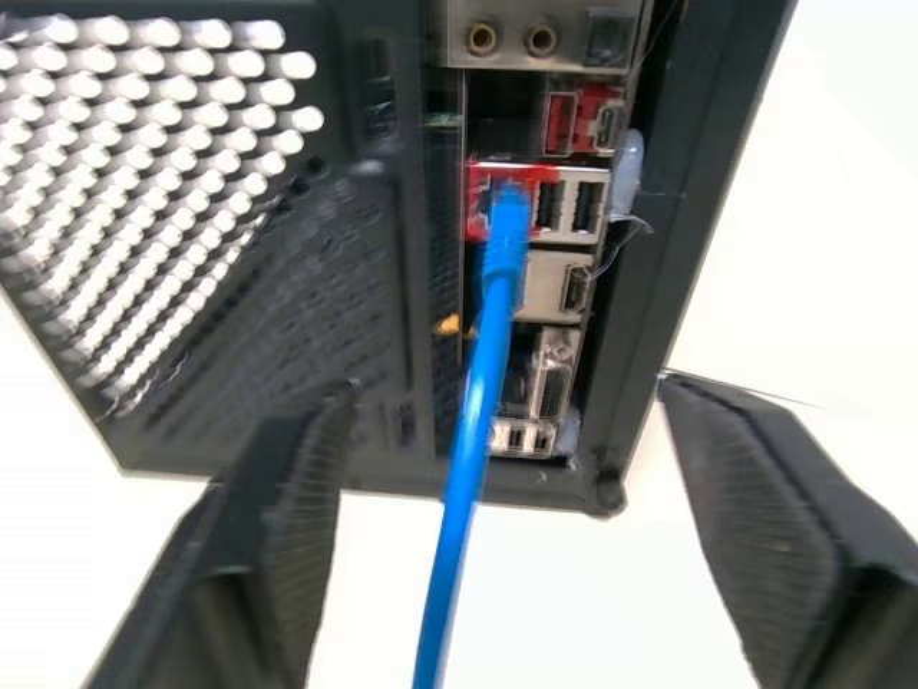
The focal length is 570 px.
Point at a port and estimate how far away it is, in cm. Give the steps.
Location: (560, 104)
Endpoints: (556, 156), (562, 93)
Apparent span = √((562 − 556)² + (156 − 93)²) = 63 px
True span ≈ 1.3 cm
Distance from the camera = focal length × true span ÷ apparent span = 570 × 1.3 ÷ 63 = 11.8 cm
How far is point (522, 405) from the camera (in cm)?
17.8
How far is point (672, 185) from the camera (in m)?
0.132
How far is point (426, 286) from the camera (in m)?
0.154
